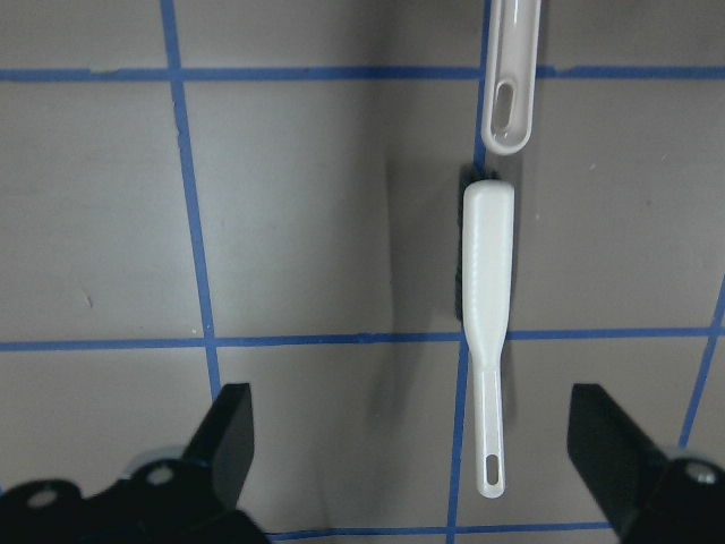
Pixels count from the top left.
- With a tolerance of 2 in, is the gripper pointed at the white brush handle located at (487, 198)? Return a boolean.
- false
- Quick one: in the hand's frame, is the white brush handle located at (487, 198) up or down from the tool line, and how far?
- It's 41 mm up in the gripper's frame.
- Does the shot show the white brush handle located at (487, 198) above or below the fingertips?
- The white brush handle located at (487, 198) appears above the fingertips in the shot.
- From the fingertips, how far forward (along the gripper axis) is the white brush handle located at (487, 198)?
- 254 mm ahead.
